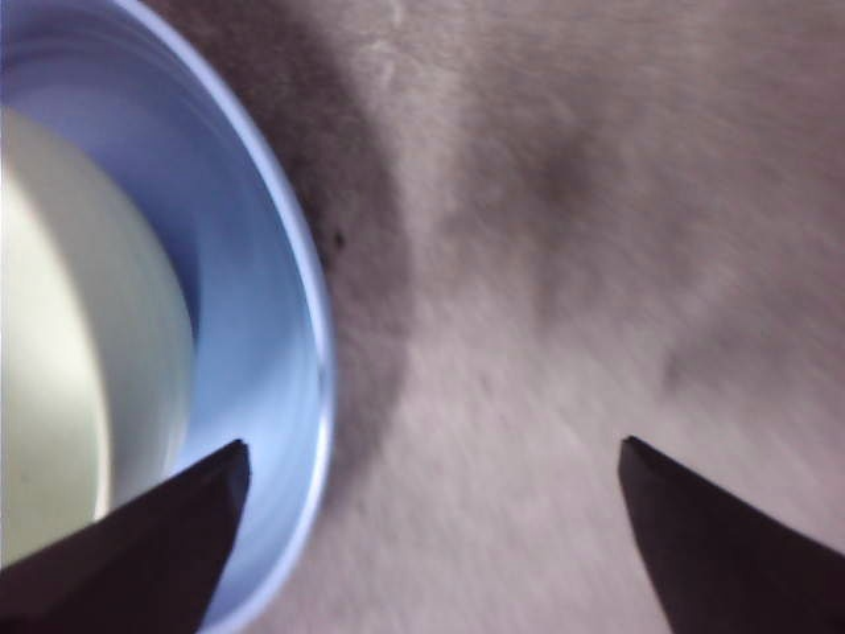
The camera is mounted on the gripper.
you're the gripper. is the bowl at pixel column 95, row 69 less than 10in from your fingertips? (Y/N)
Y.
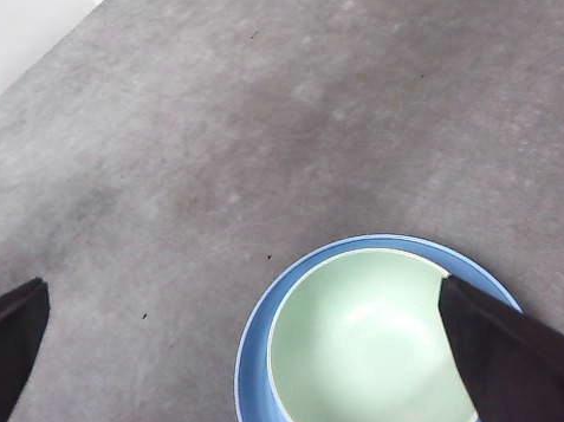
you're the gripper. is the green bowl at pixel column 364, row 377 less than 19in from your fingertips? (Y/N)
Y.
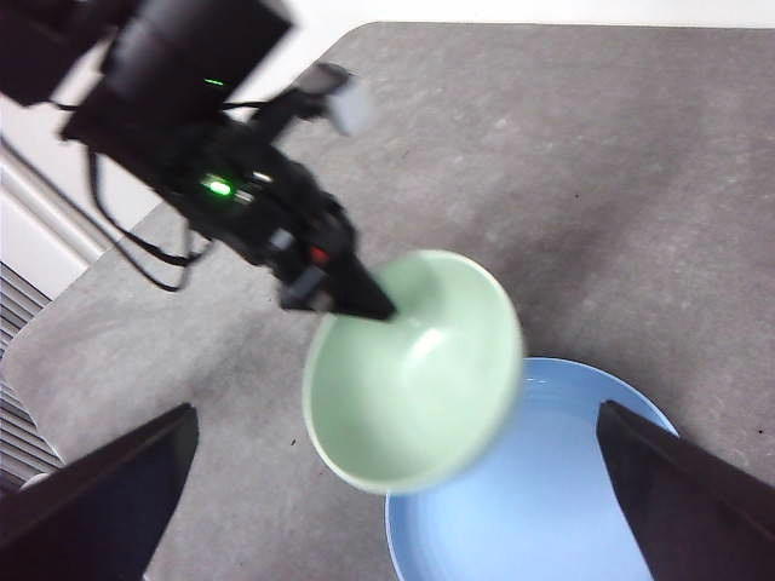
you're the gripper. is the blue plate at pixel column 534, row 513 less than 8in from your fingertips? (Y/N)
N.
